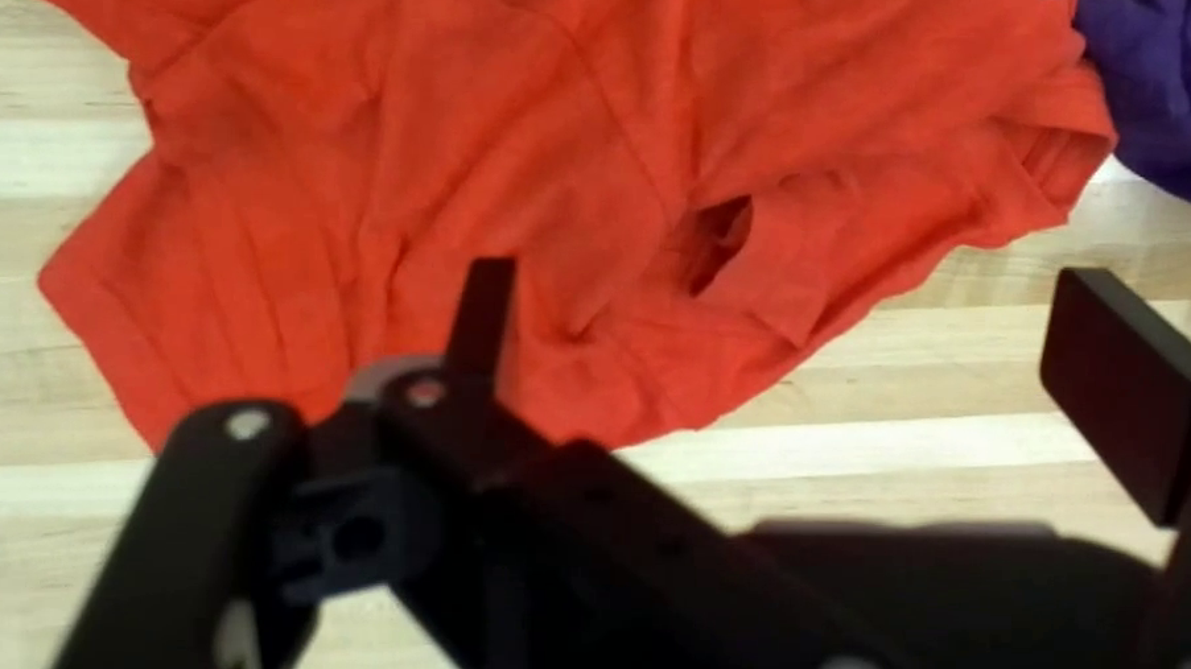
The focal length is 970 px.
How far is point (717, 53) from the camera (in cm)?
27.0
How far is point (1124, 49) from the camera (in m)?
0.304
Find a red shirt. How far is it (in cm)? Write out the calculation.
Position in the image: (585, 66)
Edge pixels: (131, 85), (1098, 83)
Apparent span = sqrt((1098 - 131)^2 + (85 - 83)^2) = 967 px
Physical span ≈ 30.0 cm
Distance from the camera = focal length * physical span / apparent span = 970 * 30.0 / 967 = 30.1 cm
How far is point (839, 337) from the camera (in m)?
0.373
